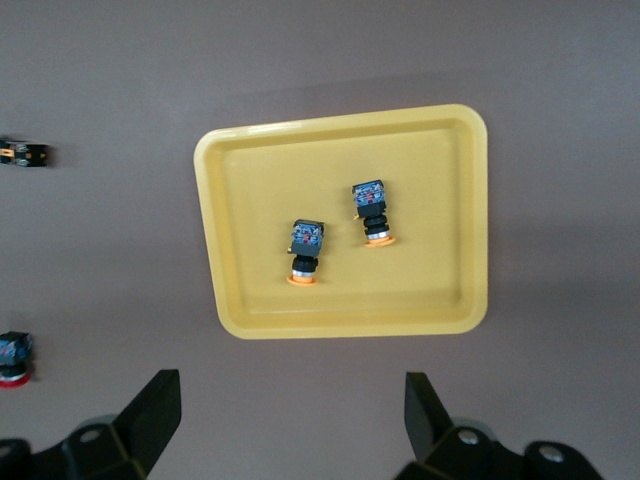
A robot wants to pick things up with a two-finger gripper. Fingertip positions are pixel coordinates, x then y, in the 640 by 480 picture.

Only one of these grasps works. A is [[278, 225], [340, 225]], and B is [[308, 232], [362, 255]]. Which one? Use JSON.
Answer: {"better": "A", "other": "finger_hits_object"}

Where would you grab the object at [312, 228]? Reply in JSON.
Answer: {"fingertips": [[286, 234], [331, 239]]}

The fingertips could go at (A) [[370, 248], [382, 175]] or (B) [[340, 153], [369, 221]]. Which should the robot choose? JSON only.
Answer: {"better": "A", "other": "finger_hits_object"}

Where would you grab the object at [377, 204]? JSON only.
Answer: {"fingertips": [[351, 217], [395, 207]]}

